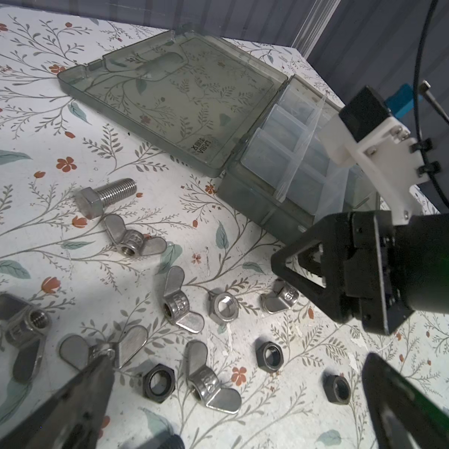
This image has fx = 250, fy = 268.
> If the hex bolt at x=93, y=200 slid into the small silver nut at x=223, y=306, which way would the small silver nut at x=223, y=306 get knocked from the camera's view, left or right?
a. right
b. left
a
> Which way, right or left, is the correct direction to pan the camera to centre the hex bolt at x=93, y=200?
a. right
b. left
b
